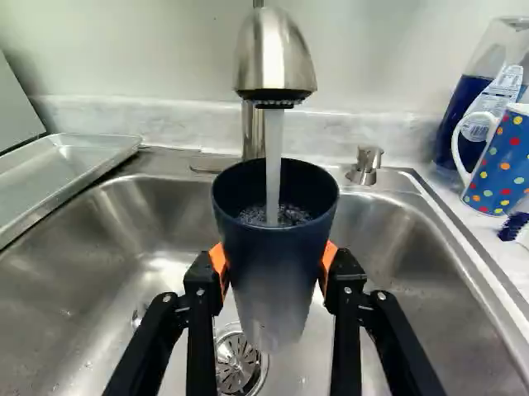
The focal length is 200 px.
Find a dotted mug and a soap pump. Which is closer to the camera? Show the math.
Dotted mug: at (498, 164), depth ~ 25.6 cm
Soap pump: at (365, 164), depth ~ 33.5 cm
Comparison: 25.6 < 33.5
Answer: dotted mug
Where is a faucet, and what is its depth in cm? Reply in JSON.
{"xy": [276, 58], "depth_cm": 10.7}
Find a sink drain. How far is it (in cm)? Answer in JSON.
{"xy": [235, 362], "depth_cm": 32.6}
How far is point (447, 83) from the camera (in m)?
0.348
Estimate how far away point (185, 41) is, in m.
0.352
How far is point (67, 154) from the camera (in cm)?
42.2
